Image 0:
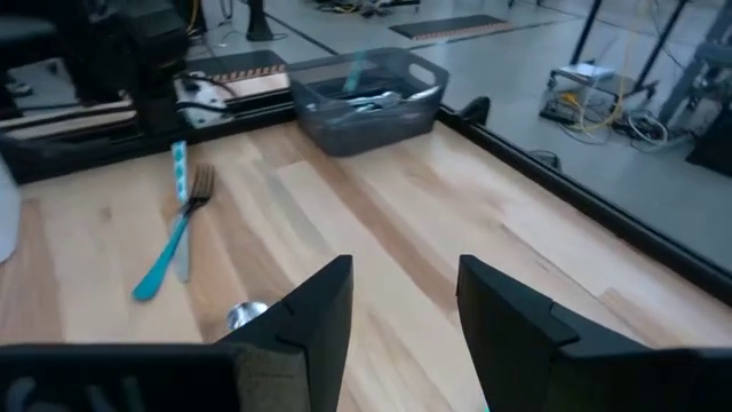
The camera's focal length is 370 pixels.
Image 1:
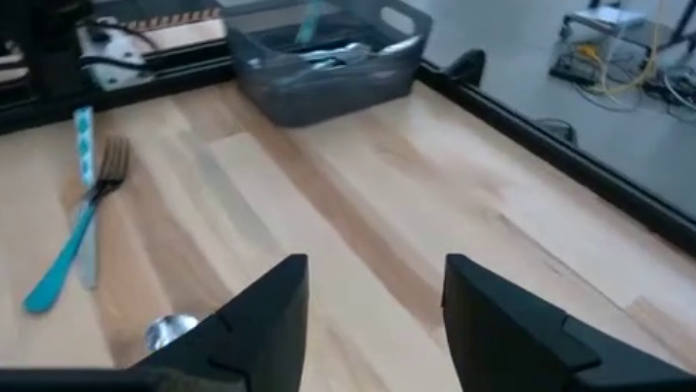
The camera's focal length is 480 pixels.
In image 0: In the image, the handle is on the left.
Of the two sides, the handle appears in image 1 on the left.
